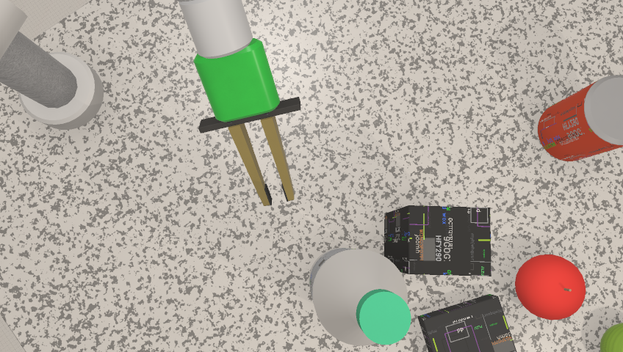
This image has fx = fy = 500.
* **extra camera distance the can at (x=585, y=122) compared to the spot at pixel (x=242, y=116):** 6.8 cm.
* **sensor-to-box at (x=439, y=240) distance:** 46.5 cm.
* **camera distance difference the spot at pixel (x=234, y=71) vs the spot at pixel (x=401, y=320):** 13.3 cm.
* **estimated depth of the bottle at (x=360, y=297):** 31.7 cm.
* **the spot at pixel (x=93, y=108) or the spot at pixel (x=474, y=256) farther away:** The spot at pixel (x=93, y=108).
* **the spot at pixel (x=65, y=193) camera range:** 59.4 cm.
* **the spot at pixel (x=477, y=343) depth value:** 55.7 cm.
